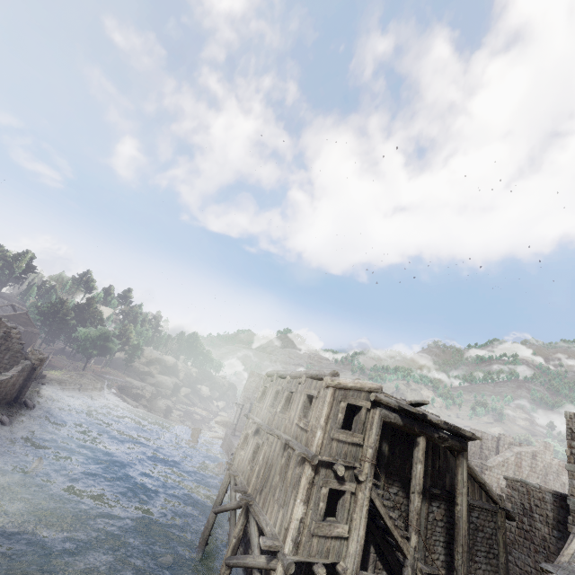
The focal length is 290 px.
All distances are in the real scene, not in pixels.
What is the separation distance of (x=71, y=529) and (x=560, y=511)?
90.9ft

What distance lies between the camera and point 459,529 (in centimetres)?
1100

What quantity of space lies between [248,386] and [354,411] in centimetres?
6940

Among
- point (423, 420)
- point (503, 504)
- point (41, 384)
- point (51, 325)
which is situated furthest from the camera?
point (51, 325)

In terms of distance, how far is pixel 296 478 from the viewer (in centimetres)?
1012

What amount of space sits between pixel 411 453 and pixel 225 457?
103ft

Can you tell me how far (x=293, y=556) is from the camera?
8.77 meters

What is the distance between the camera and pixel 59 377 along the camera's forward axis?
4772 centimetres

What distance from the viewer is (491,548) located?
13633 mm

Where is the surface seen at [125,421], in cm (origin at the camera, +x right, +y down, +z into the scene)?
(-2321, 1923, 4116)

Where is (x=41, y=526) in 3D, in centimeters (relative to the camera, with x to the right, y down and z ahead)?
(-1200, 1169, 1404)

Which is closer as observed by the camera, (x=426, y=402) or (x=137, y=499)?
(x=426, y=402)

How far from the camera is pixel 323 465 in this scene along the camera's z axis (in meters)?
10.0

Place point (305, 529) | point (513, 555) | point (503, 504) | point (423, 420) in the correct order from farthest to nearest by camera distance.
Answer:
point (513, 555)
point (503, 504)
point (423, 420)
point (305, 529)

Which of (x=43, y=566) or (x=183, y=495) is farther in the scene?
(x=183, y=495)

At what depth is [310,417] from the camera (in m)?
11.0

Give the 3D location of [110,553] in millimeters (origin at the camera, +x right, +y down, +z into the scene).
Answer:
(-8612, 12928, 13953)

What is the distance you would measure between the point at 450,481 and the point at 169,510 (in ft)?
59.9

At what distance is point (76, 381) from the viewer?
49.9m

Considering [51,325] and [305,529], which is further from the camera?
[51,325]

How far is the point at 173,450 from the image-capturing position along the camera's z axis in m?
34.9

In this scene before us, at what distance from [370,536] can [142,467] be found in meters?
23.1

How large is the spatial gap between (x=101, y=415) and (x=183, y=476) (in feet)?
65.9
